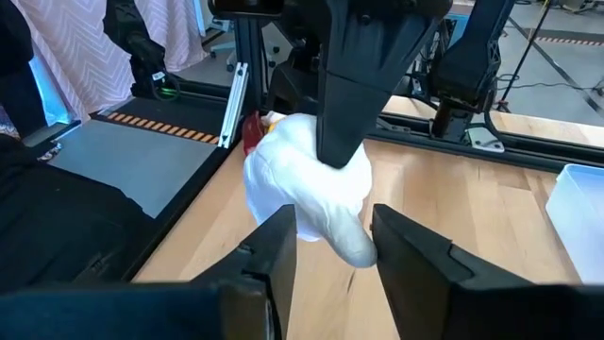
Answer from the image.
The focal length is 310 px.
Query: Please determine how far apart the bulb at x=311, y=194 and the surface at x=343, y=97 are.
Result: Roughly 3.9 cm.
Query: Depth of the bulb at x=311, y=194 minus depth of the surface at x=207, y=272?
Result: It's 4.7 cm deeper.
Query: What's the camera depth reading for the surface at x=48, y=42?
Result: Looks like 145.1 cm.
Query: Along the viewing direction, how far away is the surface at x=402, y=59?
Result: Roughly 12.3 cm.
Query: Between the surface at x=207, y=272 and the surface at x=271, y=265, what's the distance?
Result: It's about 1.4 cm.
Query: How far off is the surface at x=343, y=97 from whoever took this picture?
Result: It's about 11.8 cm away.
